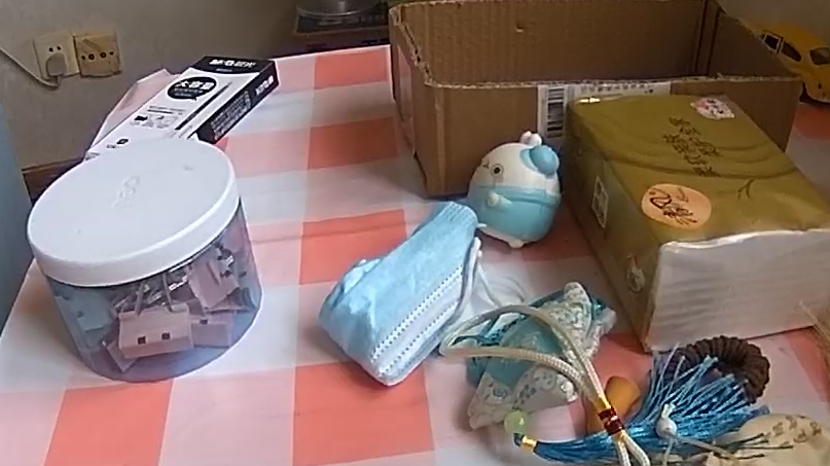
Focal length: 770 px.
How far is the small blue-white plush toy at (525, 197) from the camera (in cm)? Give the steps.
Actual size ≈ 4.7 cm
Edge pixels: (484, 156), (552, 224)
Apparent size = √((552 - 484)² + (224 - 156)²) = 96 px
Distance = focal length · actual size / apparent size = 770 · 4.7 / 96 = 37.7 cm
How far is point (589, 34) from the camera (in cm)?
49.9
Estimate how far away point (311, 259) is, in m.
0.388
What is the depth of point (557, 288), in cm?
36.4
